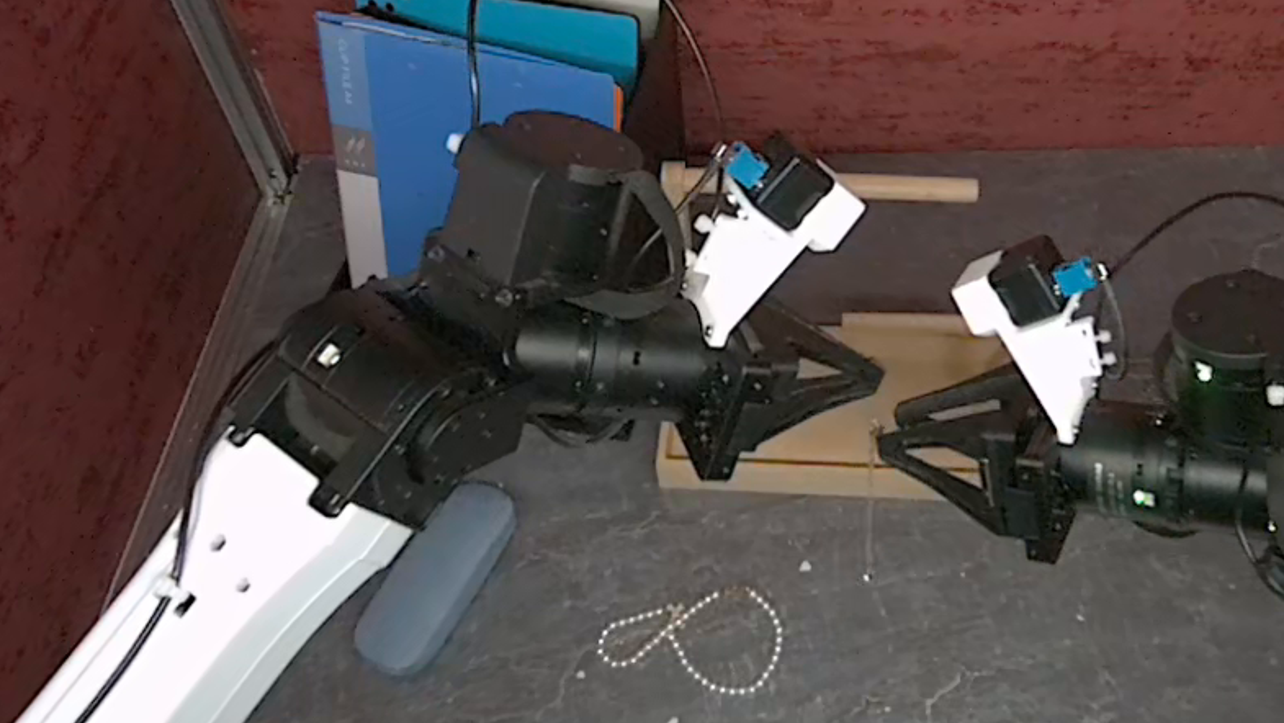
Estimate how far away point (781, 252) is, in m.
0.514
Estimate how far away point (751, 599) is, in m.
0.931
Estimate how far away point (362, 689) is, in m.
0.886
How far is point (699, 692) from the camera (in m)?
0.884
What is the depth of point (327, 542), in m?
0.408
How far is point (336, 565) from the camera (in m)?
0.419
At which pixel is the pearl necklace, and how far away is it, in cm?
(731, 643), 91.2 cm
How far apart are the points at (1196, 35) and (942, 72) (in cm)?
24.4
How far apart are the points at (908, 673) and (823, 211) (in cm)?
51.2
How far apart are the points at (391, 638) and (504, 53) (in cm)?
44.5
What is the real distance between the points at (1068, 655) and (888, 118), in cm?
56.7
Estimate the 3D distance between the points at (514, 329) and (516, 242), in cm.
3.6
